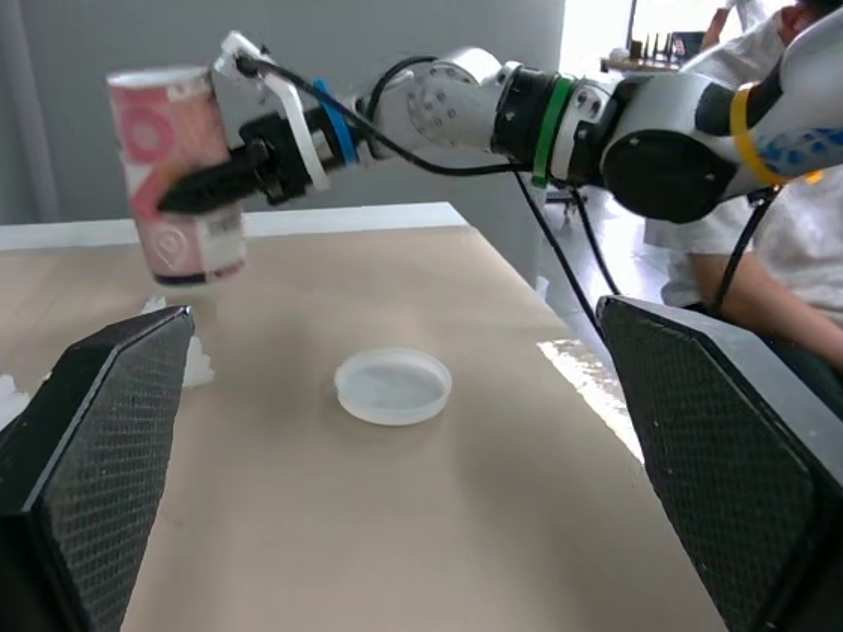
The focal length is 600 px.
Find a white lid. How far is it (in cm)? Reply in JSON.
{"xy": [389, 387], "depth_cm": 35.1}
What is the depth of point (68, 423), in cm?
6.3
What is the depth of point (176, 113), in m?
0.388
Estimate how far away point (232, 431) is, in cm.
32.0
